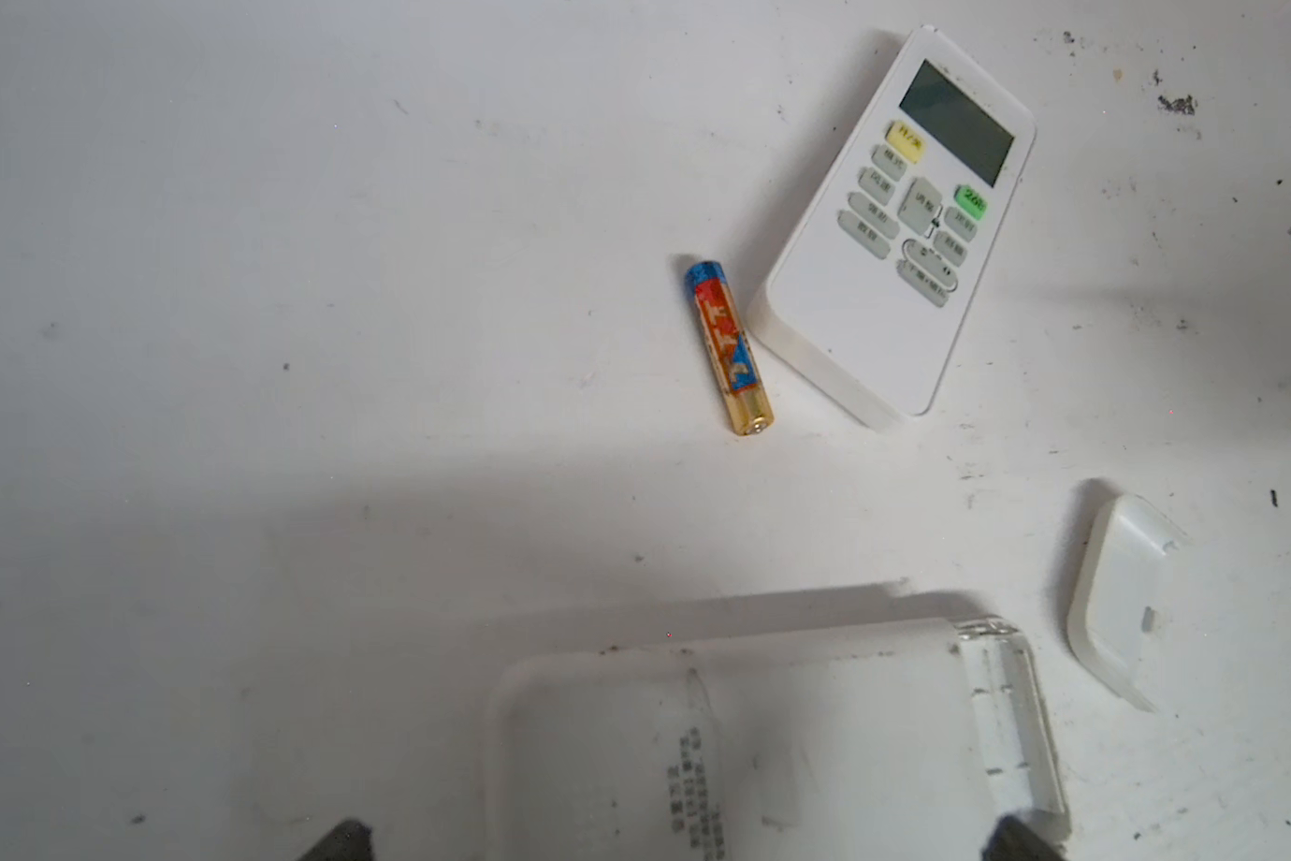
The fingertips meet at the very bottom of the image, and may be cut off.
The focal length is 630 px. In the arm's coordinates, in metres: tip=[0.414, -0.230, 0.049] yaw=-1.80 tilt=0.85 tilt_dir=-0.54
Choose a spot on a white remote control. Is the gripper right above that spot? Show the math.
White remote control: at (863, 302)
Where the gripper would land: (630, 828)
Gap right in the image ~ 0.061 m
Gap up in the image ~ 0.114 m
Image right, in the arm's axes = (cos(yaw), sin(yaw)) = (cos(-1.80), sin(-1.80)) = (-0.227, -0.974)
Image up, in the arm's axes = (-sin(yaw), cos(yaw)) = (0.974, -0.227)
Move = gap right * image right + gap up * image up = 0.061 * (-0.227, -0.974) + 0.114 * (0.974, -0.227) = (0.097, -0.085) m
Goal = tip + move = (0.414, -0.230) + (0.097, -0.085) = (0.511, -0.315) m
Distance to move = sqrt(0.097**2 + (-0.085)**2) = 0.129 m
Lined up (within 0.02 m)? 0.129 >= 0.02, so no
